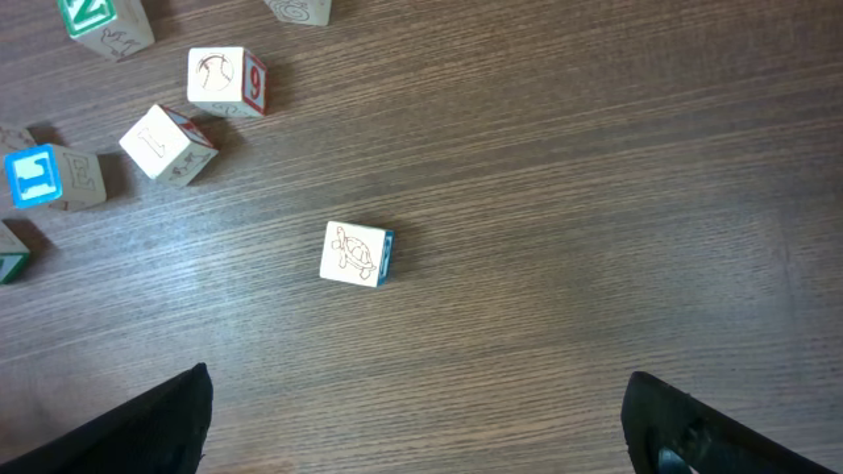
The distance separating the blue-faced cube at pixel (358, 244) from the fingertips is 0.13 metres.
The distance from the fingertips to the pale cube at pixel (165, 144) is 0.21 metres.
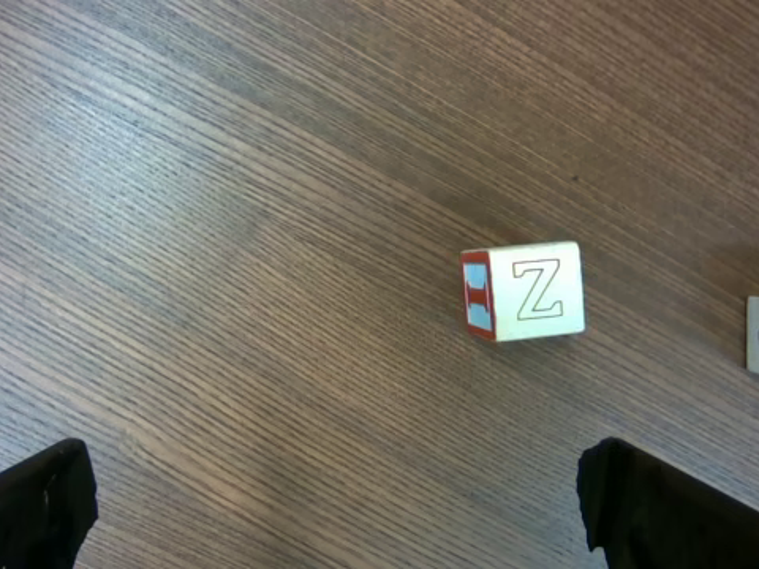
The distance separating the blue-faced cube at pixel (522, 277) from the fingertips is 0.10 metres.
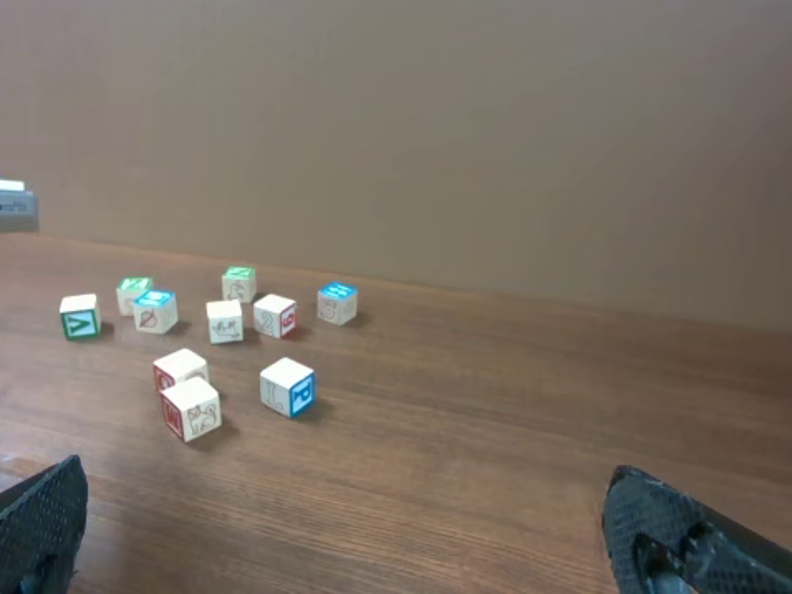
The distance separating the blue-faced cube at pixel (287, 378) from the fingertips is 0.31 metres.
